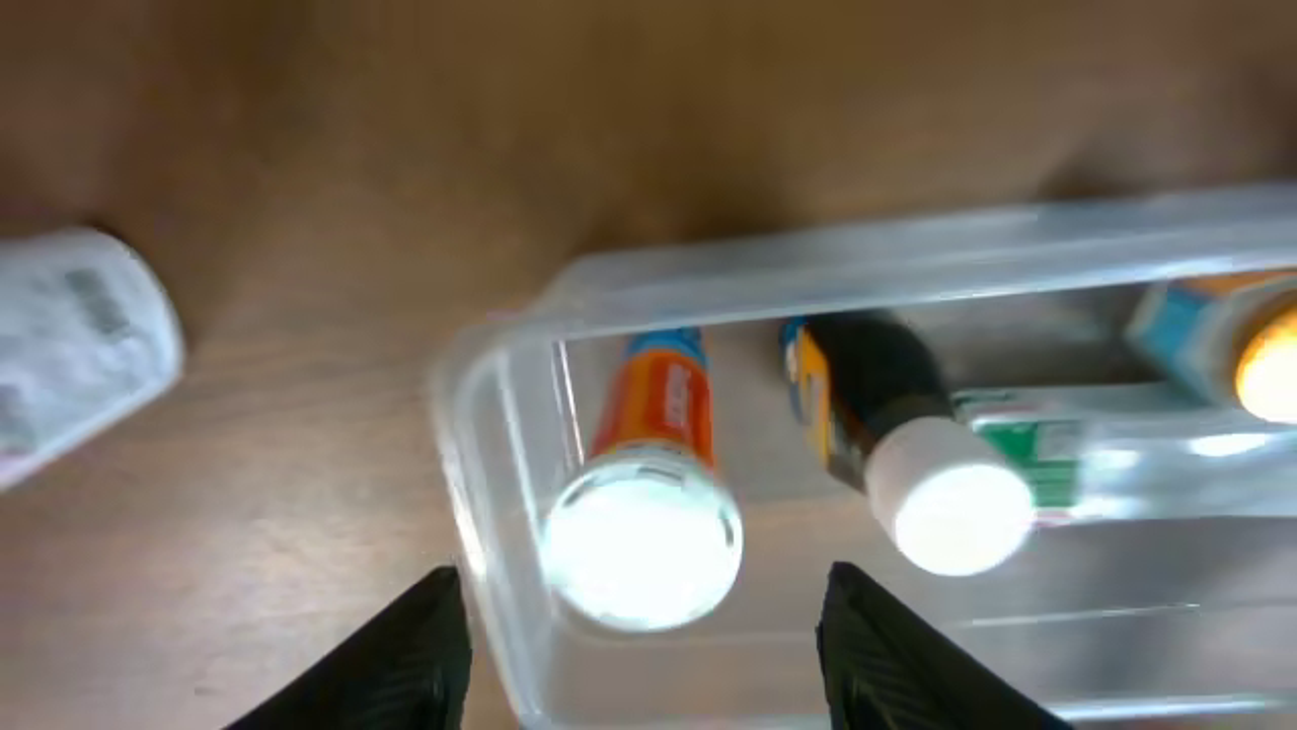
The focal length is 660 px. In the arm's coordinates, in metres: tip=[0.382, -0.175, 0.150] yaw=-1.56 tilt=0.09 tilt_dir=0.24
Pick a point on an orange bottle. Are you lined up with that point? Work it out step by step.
Orange bottle: at (639, 532)
Going straight down, the gripper lands at: (647, 526)
Gap right in the image ≈ -0.001 m
Gap up in the image ≈ -0.001 m
Image right, in the arm's axes = (cos(yaw), sin(yaw)) = (cos(-1.56), sin(-1.56)) = (0.011, -1.000)
Image up, in the arm's axes = (-sin(yaw), cos(yaw)) = (1.000, 0.011)
Move = gap right · image right + gap up · image up = -0.001 · (0.011, -1.000) + (-0.001) · (1.000, 0.011) = (-0.001, 0.001) m
Target = tip + move = (0.382, -0.175) + (-0.001, 0.001) = (0.381, -0.174) m
Distance to move = √((-0.001)² + 0.001²) = 0.001 m
Lined up (within 0.02 m)? 0.001 < 0.02, so yes
